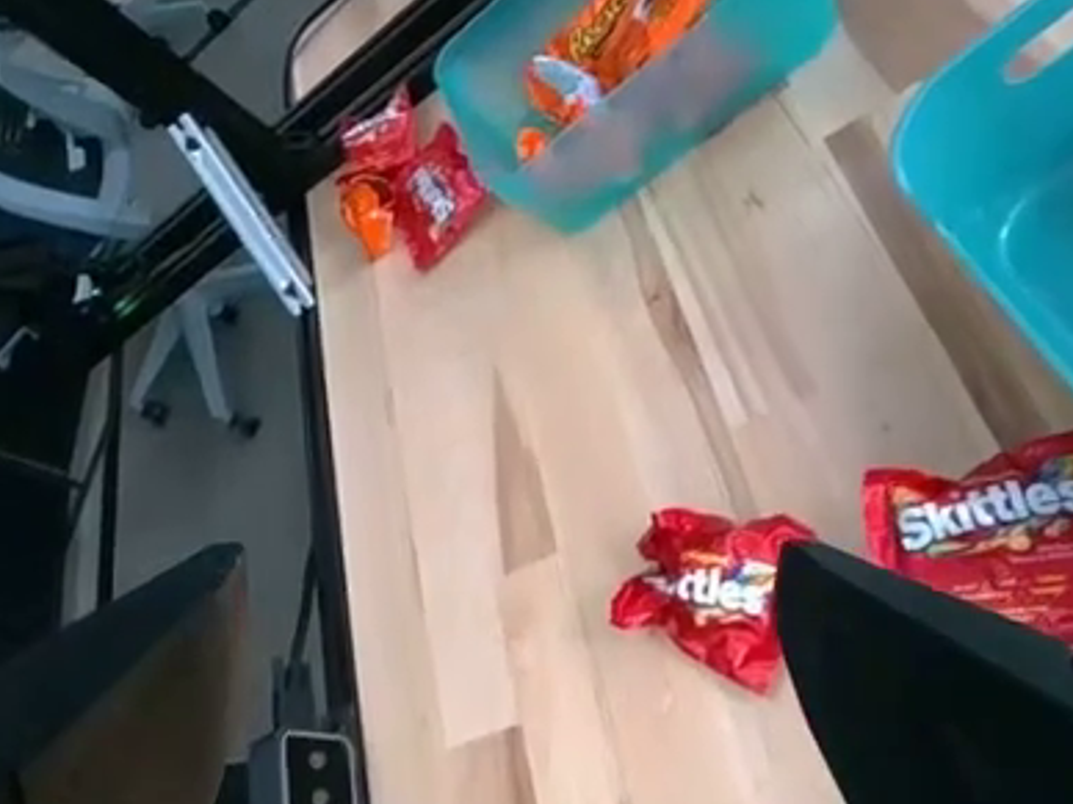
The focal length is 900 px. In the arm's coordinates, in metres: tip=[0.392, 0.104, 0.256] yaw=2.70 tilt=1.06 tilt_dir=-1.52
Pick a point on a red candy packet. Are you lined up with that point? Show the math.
Red candy packet: pixel (703, 595)
Where the gripper would land if lowered vertically: (1004, 798)
Error right in the picture ≈ -0.080 m
Error up in the picture ≈ 0.077 m
Picture right, in the arm's axes = (cos(yaw), sin(yaw)) = (cos(2.70), sin(2.70)) = (-0.904, 0.427)
Picture up, in the arm's axes = (-sin(yaw), cos(yaw)) = (-0.427, -0.904)
Move = error right × picture right + error up × picture up = -0.080 × (-0.904, 0.427) + 0.077 × (-0.427, -0.904) = (0.039, -0.104) m
New position = tip + move = (0.392, 0.104) + (0.039, -0.104) = (0.431, 0.000) m
Distance to move = √(0.039² + (-0.104)²) = 0.111 m
Lined up (within 0.02 m)? 0.111 ≥ 0.02, so no
